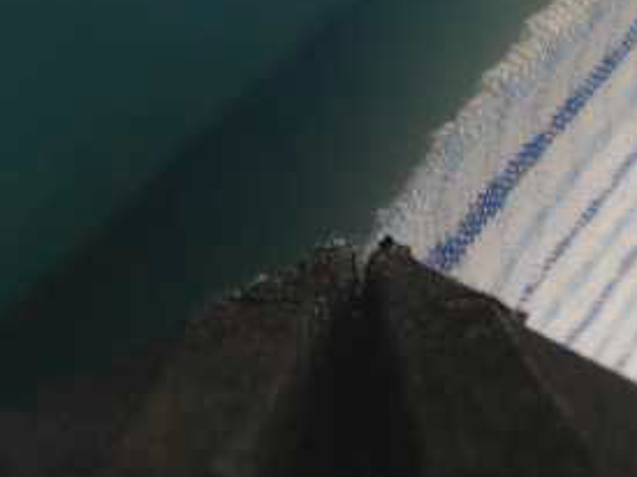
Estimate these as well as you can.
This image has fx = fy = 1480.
Going straight from the surface at [506, 392] to the surface at [228, 473] covers 28 mm.
The surface at [244, 413] appears at a camera distance of 107 mm.
Of the surface at [253, 318] and the surface at [72, 459], the lower depth value goes to the surface at [72, 459].
distance from the surface at [72, 459] to the surface at [202, 417] is roughly 12 mm
The distance from the camera to the surface at [506, 392] comes out to 114 mm.
